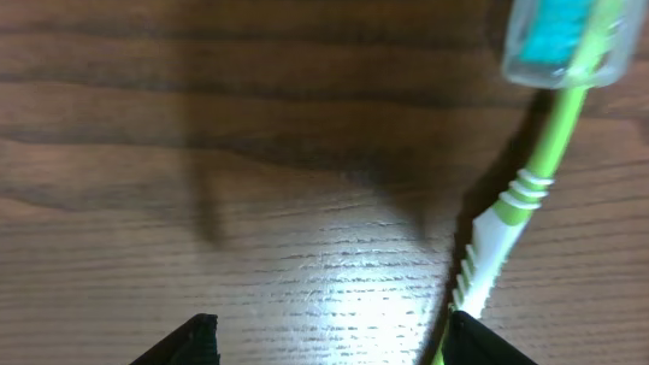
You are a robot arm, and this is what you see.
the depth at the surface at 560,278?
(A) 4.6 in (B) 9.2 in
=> (A) 4.6 in
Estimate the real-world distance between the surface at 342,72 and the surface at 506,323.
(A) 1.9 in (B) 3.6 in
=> (B) 3.6 in
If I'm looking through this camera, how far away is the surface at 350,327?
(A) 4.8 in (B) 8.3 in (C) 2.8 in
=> (A) 4.8 in
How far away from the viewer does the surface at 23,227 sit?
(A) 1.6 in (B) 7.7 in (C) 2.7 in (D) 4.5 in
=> (D) 4.5 in
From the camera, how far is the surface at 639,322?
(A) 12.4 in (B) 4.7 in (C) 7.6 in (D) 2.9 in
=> (B) 4.7 in
